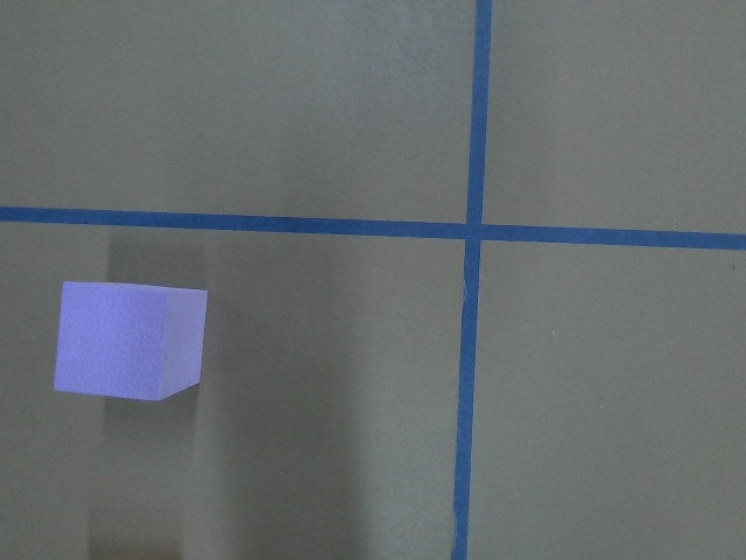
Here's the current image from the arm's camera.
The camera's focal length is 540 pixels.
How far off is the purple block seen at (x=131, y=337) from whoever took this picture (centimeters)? 29.5 cm
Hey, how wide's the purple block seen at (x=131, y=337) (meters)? 0.082 m
